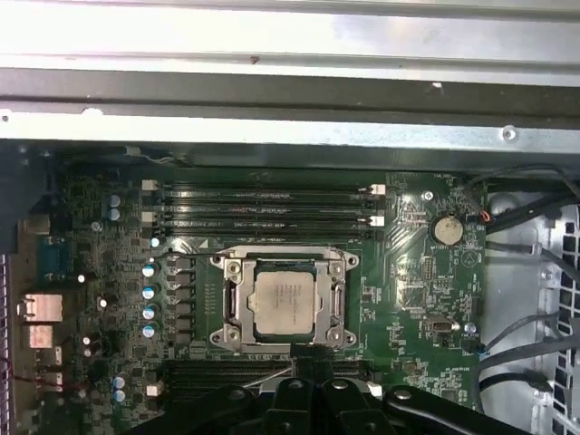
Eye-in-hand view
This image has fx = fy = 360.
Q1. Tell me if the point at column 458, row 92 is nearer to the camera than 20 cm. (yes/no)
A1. yes

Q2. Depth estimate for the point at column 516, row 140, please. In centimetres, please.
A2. 10.3 cm

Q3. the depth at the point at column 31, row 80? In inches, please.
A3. 3.8 in

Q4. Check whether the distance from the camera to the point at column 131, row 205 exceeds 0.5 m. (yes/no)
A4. no

